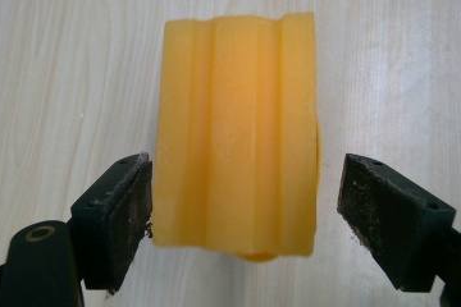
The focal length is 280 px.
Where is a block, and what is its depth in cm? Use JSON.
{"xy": [238, 128], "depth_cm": 11.9}
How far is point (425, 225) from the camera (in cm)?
6.5
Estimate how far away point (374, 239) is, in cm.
8.2
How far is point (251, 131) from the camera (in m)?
0.119
